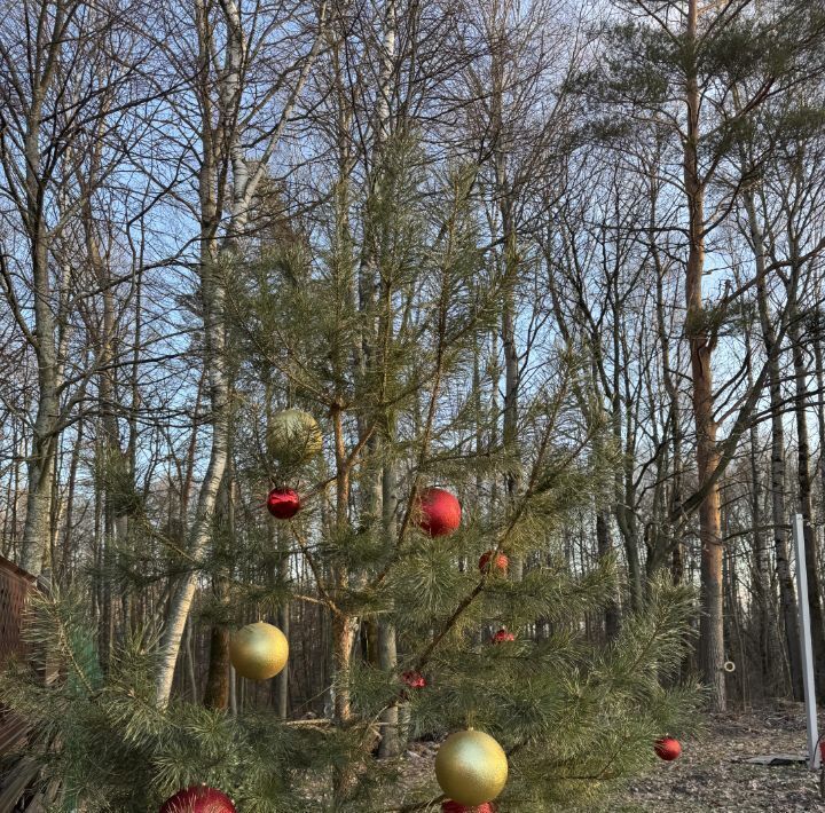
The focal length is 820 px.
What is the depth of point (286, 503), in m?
2.549
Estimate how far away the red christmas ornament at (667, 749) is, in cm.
298.4
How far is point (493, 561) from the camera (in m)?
2.771
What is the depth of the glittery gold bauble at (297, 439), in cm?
260.7
